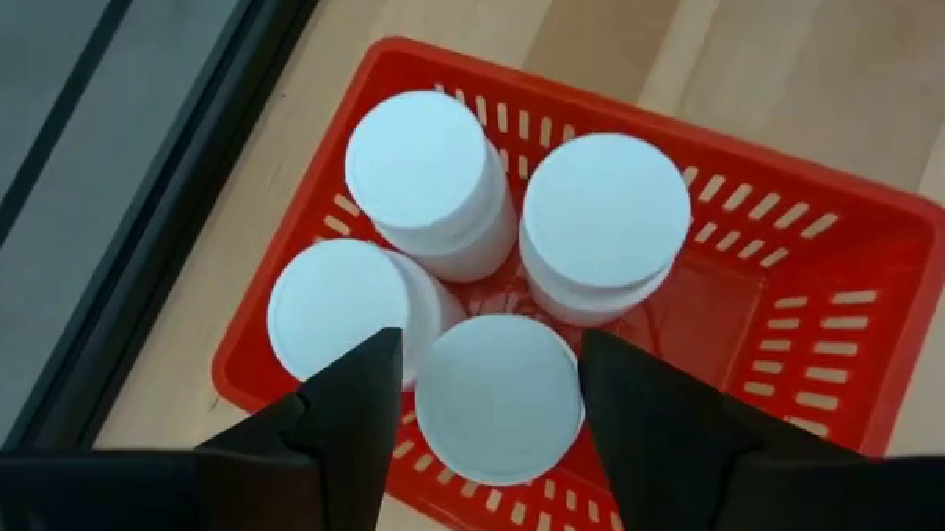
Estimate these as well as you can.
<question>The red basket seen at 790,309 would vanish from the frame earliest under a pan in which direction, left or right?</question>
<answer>left</answer>
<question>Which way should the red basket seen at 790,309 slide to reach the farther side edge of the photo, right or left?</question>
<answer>left</answer>
